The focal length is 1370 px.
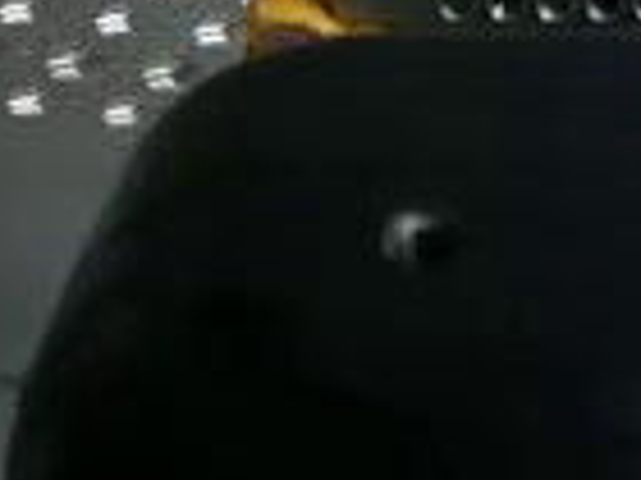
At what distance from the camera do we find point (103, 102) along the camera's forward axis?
0.978ft

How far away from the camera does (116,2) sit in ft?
0.943

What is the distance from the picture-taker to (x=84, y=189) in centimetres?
30.8

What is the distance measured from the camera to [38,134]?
11.99 inches

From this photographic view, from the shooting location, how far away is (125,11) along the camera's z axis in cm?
28.9
